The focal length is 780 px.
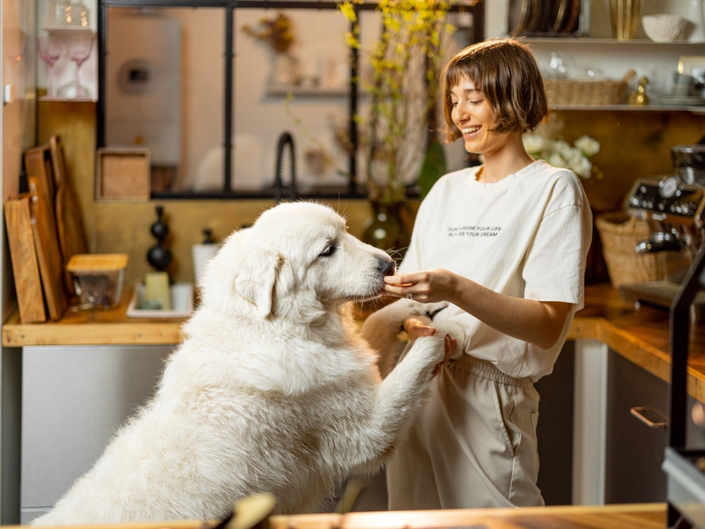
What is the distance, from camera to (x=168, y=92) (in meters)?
5.23

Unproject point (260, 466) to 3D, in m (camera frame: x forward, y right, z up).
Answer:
(1.54, -0.18, -0.40)

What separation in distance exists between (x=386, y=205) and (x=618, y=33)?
3.90 ft

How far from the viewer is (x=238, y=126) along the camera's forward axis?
19.3 ft

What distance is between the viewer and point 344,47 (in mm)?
5524

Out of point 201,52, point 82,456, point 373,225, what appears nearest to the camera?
point 82,456

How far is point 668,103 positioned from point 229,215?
1.94m

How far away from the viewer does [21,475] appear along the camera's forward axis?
286 centimetres

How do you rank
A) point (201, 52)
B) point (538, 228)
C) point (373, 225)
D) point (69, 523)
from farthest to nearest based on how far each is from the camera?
point (201, 52)
point (373, 225)
point (538, 228)
point (69, 523)

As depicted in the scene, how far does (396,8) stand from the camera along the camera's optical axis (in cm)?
328

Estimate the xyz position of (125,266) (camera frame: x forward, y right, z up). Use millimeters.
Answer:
(3224, -930, -7)

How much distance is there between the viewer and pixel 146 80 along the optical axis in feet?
15.9

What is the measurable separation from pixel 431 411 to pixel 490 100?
746 mm

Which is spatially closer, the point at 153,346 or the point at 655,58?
the point at 153,346

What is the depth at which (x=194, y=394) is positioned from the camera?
1580 millimetres

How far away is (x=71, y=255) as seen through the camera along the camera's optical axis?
327 cm

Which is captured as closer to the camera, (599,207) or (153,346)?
(153,346)

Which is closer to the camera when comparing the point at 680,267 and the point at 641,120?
the point at 680,267

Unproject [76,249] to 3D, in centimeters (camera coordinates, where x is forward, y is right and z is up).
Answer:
(336, -118, 6)

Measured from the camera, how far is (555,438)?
2899mm

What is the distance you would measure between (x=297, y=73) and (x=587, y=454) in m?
3.86

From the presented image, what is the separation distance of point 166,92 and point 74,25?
7.06ft

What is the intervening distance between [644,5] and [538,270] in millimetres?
2042
